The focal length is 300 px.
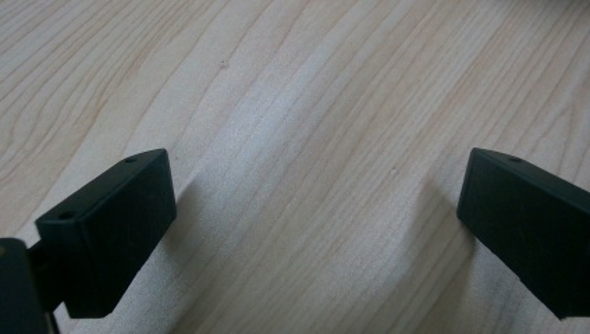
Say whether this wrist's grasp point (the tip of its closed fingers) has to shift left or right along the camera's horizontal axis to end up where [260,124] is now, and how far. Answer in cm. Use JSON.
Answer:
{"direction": "left", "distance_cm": 2.2}

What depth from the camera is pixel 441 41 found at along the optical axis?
12.3 centimetres

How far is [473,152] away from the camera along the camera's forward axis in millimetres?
81

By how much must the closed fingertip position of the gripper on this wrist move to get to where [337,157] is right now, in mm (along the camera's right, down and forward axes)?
(5, -5, -8)

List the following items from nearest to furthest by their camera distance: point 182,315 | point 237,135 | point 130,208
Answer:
1. point 130,208
2. point 182,315
3. point 237,135

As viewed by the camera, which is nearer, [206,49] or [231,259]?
[231,259]

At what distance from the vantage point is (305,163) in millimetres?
103

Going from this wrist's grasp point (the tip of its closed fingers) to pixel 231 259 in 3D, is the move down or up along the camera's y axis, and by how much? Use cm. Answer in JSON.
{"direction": "down", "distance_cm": 2.6}

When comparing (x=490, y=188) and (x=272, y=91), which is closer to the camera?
(x=490, y=188)

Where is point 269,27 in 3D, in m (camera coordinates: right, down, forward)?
(-0.011, -0.058, 0.125)

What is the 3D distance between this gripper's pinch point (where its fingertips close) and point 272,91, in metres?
0.036

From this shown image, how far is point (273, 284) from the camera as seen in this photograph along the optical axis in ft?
0.290

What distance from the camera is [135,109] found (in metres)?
0.110

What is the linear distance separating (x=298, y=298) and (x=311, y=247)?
1.5cm

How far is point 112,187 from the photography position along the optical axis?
0.204 ft

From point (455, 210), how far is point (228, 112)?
84 millimetres

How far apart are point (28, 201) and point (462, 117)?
0.152 meters

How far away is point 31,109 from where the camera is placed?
0.111m

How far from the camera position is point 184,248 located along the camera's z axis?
0.092 meters

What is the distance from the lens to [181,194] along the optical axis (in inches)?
3.88

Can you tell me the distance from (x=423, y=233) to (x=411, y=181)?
0.056 ft

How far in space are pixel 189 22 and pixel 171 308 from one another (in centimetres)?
10.9

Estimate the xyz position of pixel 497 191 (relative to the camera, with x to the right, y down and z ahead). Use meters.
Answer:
(0.049, 0.006, 0.073)

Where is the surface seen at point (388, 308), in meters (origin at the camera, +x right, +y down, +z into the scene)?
(0.027, 0.040, 0.086)

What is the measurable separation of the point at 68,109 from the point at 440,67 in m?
0.142

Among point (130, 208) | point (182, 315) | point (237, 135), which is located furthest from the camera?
point (237, 135)

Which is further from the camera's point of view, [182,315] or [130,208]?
[182,315]
